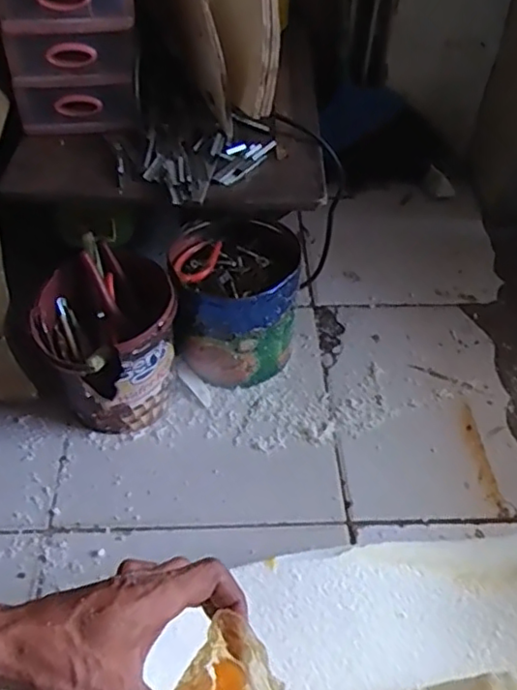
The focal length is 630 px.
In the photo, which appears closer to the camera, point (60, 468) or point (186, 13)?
point (186, 13)

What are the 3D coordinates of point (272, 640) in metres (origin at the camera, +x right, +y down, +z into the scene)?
(0.010, 0.215, 0.490)

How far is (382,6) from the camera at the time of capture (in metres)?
0.856

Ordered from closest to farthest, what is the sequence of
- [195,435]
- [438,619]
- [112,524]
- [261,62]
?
[438,619], [261,62], [112,524], [195,435]

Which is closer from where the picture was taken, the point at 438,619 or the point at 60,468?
the point at 438,619

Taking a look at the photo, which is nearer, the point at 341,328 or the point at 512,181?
the point at 341,328

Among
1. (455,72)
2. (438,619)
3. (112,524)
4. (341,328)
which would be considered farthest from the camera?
(455,72)

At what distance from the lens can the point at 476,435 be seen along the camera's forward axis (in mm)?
724

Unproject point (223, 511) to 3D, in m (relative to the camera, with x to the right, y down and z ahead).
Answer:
(-0.037, 0.166, 0.658)

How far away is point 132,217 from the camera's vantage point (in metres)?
0.673

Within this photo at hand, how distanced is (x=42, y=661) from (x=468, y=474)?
484mm

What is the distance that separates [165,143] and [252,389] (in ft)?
0.988

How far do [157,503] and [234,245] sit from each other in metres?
0.294

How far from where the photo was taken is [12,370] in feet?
2.193

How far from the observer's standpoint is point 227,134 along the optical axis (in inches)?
25.69

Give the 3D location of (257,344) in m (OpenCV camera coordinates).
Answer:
(-0.002, -0.003, 0.696)

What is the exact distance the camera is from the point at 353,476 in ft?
2.259

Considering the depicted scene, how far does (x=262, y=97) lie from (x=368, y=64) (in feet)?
1.321

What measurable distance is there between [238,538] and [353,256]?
0.437 meters

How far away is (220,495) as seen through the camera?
667 mm

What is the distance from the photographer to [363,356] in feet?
2.594

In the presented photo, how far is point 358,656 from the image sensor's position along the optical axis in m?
0.478

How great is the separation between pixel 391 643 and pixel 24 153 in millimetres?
561
